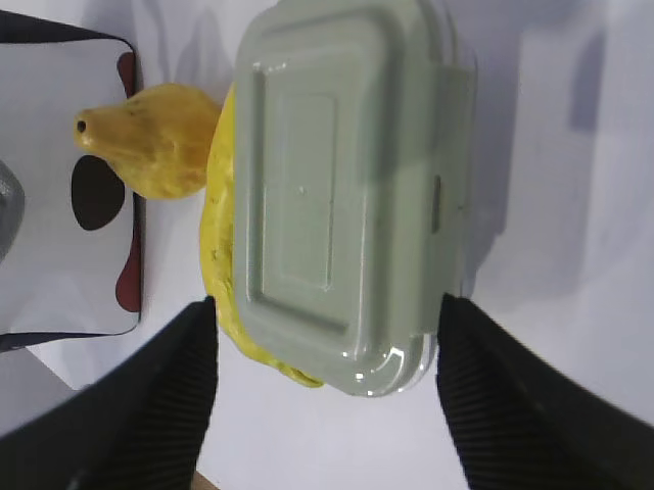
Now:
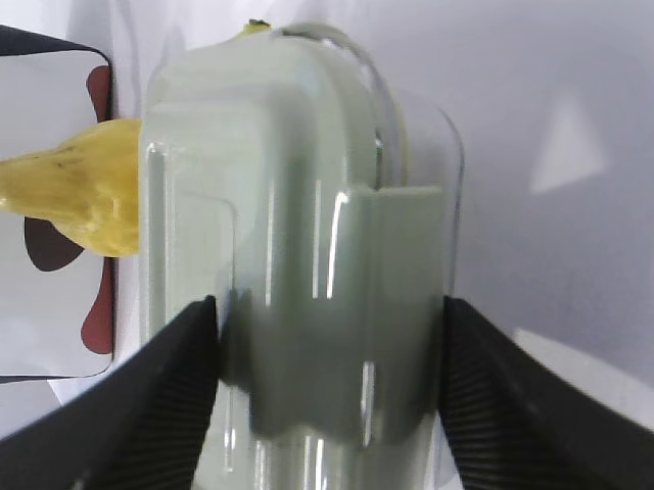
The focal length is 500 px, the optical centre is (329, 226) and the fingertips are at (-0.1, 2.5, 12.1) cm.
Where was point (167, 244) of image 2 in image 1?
[267, 146]
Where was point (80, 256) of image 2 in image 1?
[117, 217]
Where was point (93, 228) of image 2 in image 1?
[156, 168]
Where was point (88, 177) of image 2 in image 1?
[154, 123]
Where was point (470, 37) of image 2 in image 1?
out of view
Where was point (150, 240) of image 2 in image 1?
[252, 144]
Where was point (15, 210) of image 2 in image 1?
[99, 149]
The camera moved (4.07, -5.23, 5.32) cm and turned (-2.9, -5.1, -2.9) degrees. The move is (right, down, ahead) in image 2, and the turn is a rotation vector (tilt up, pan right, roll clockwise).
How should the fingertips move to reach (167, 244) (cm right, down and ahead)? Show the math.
In image 1: (267, 146)
Lens distortion: small
Without the rotation = (267, 146) rotated by (2.9, 5.1, 2.9) degrees = (316, 119)
Disparity in x = 316 - 167 = 149 px
Pixels from centre = 316 - 329 = -13 px
Depth = (focal length * move right - pixels from centre * move ahead) / disparity = (500 * 4.07 - (-13) * 5.32) / 149 = (2035 - (-69.16)) / 149 = 2104.16 / 149 = 14.1 cm
Right of the camera = (x - centre x) * depth / focal length = (167 - 329) * 14.1 / 500 = -4.6 cm
Down from the camera = (y - centre y) * depth / focal length = (244 - 226) * 14.1 / 500 = 0.5 cm
Offset = (right, down, depth) - fingertips = (-4.6, 0.5, 14.1) - (-0.1, 2.5, 12.1) = (-4.5, -2.0, 2.0) cm
Between the fingers? no
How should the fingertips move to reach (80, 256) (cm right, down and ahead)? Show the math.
In image 1: (117, 217)
Lens distortion: small
Without the rotation = (117, 217) rotated by (2.9, 5.1, 2.9) degrees = (169, 183)
Disparity in x = 169 - 80 = 89 px
Pixels from centre = 169 - 329 = -160 px
Depth = (focal length * move right - pixels from centre * move ahead) / disparity = (500 * 4.07 - (-160) * 5.32) / 89 = (2035 - (-851.2)) / 89 = 2886.2 / 89 = 32.4 cm
Right of the camera ~ -16.0 cm
Down from the camera ~ 1.9 cm
Offset = (right, down, depth) - fingertips = (-16.0, 1.9, 32.4) - (-0.1, 2.5, 12.1) = (-15.9, -0.6, 20.3) cm
Between the fingers? no
